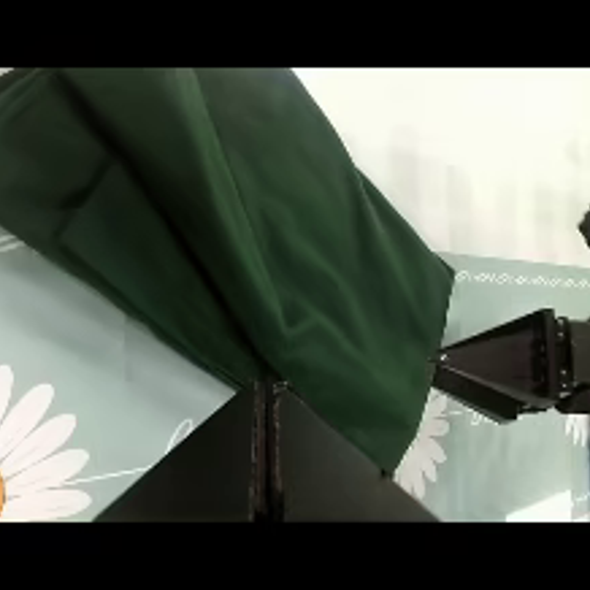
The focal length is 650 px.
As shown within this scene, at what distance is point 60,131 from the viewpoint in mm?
312

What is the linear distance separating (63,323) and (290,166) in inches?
7.16

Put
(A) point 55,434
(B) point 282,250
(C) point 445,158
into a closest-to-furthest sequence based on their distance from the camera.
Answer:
(A) point 55,434
(B) point 282,250
(C) point 445,158

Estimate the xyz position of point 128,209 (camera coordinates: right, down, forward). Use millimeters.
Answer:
(-86, -44, 333)

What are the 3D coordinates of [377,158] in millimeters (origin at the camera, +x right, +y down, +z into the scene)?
(61, -101, 483)

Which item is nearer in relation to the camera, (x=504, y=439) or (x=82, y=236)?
(x=82, y=236)

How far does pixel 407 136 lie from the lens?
0.51 metres

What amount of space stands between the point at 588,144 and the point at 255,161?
1.653ft

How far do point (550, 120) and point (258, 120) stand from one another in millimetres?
412

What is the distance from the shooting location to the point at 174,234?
349 millimetres

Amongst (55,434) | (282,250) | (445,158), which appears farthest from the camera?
(445,158)

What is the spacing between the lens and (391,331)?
464 millimetres

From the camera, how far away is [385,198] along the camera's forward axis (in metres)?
0.48

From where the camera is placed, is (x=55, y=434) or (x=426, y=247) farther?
(x=426, y=247)

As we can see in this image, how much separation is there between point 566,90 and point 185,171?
54.1 centimetres

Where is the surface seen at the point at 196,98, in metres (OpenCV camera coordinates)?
(-0.054, -0.108, 0.358)

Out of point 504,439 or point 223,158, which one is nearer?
point 223,158

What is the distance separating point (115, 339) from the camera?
0.33m

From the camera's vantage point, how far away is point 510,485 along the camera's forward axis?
1.892 ft

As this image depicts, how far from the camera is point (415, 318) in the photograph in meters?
0.48

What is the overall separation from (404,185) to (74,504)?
33.0cm

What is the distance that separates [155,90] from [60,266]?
103 mm

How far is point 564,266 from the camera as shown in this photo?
68.1 cm
